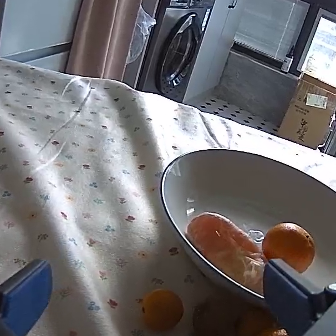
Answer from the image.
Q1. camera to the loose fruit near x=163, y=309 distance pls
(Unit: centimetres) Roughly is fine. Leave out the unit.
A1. 24

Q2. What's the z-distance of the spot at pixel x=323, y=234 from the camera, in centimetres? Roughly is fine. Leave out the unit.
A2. 37

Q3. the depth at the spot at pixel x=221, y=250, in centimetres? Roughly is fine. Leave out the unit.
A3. 30

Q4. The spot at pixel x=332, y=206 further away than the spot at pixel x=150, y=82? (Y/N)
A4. N

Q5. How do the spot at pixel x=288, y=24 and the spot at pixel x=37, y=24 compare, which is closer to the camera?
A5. spot at pixel x=37, y=24

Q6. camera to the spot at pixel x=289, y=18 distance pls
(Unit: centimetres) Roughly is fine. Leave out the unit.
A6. 270

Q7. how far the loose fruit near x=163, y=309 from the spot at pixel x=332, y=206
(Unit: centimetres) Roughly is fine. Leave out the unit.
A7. 22

